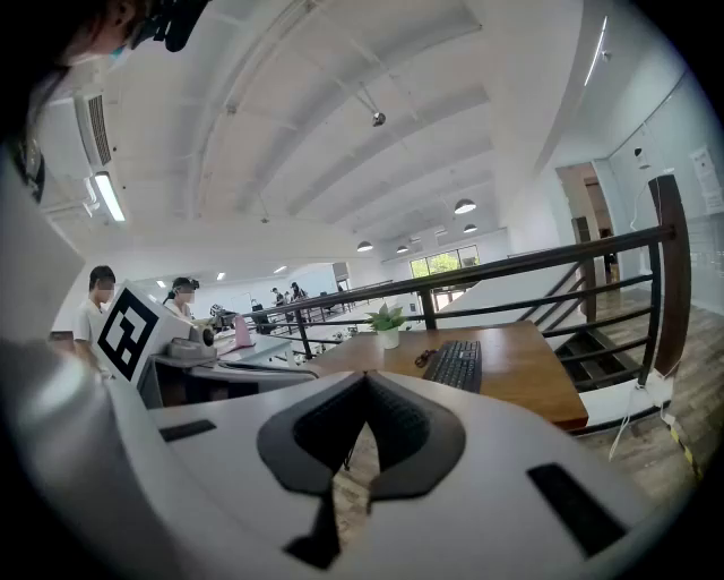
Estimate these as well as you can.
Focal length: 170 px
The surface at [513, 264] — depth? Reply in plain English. The distance from the camera to the surface at [513, 264] comes out to 2.2 feet.
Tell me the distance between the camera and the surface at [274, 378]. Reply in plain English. Judging by eye, the surface at [274, 378] is 0.4 feet from the camera.
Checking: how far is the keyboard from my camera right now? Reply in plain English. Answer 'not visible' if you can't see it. From the lens, the keyboard is about 1.5 feet away.
